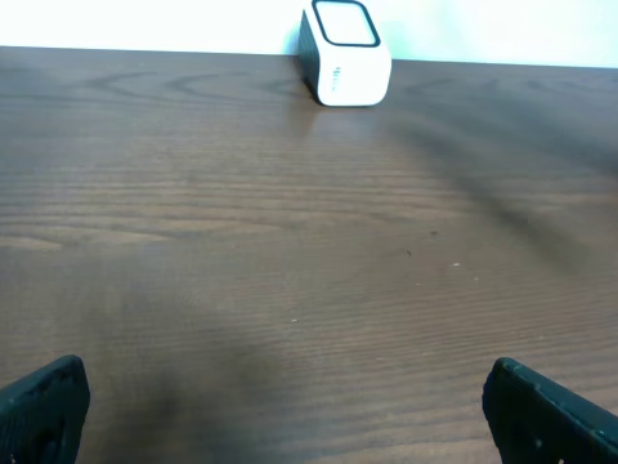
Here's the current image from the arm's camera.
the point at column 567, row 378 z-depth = 27.9 cm
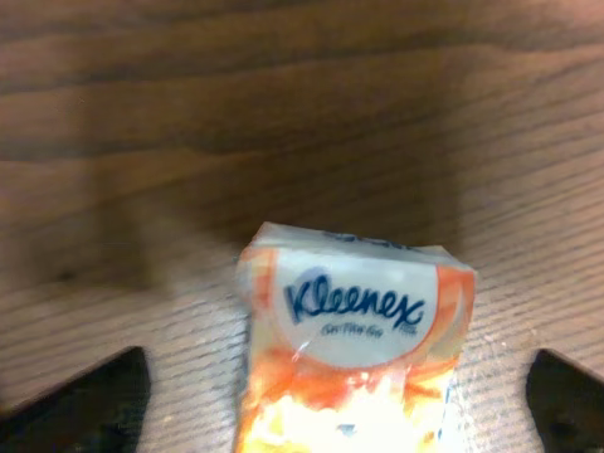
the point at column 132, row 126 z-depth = 10.4 cm
